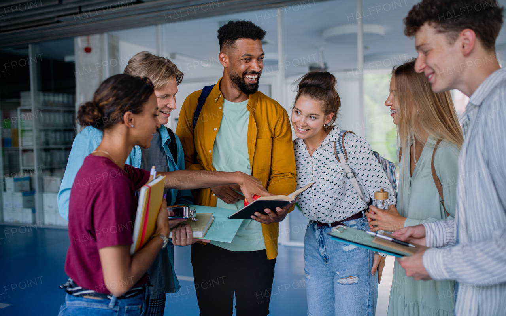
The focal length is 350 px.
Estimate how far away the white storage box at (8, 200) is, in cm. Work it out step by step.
Opposite edges: (7, 191), (8, 208)
Real span ~ 33.0 cm
Span in the image = sqrt((8 - 7)**2 + (208 - 191)**2) = 17 px
Depth = focal length * real span / span in the image = 350 * 33.0 / 17 = 679.4 cm
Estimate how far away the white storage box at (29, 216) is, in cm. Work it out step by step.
Opposite edges: (28, 208), (28, 223)
Real span ~ 30.3 cm
Span in the image = 223 - 208 = 15 px
Depth = focal length * real span / span in the image = 350 * 30.3 / 15 = 707.0 cm
